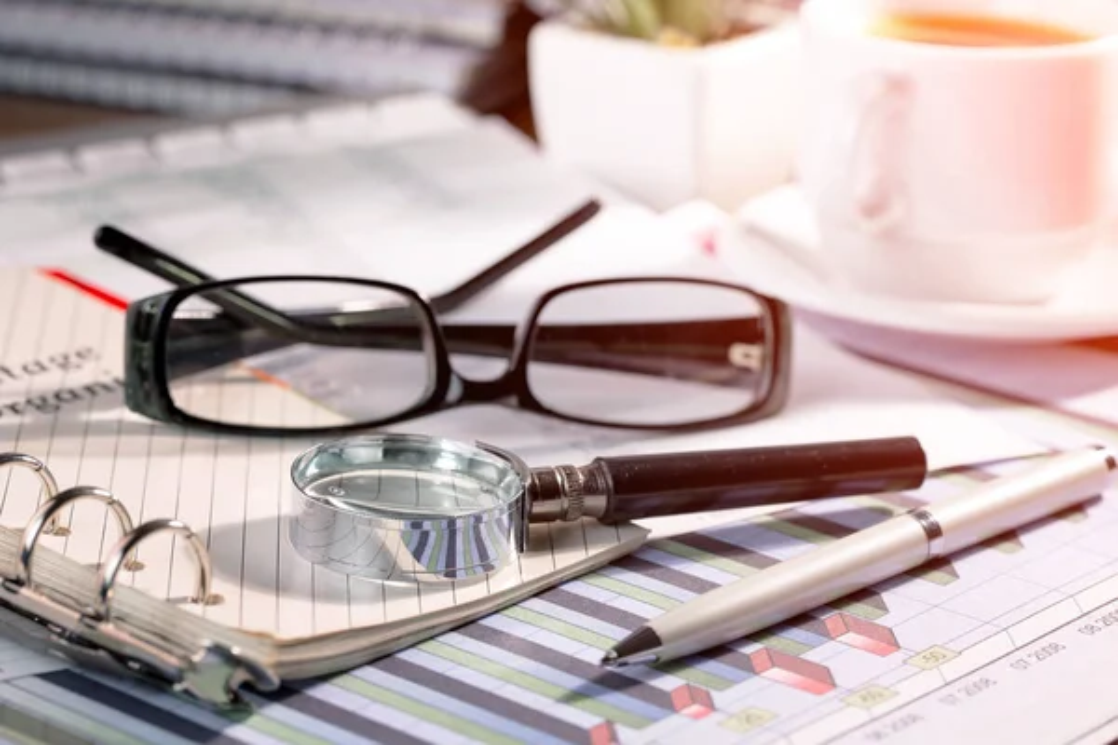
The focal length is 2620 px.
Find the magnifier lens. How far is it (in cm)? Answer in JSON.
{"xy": [405, 507], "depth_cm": 46.6}
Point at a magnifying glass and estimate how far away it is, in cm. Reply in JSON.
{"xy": [507, 496], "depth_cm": 46.5}
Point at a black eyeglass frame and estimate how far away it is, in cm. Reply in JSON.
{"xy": [444, 377], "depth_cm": 54.0}
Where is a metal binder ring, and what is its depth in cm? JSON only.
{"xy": [53, 516], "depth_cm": 46.4}
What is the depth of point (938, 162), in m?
0.56
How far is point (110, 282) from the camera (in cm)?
60.7
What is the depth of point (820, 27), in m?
0.57
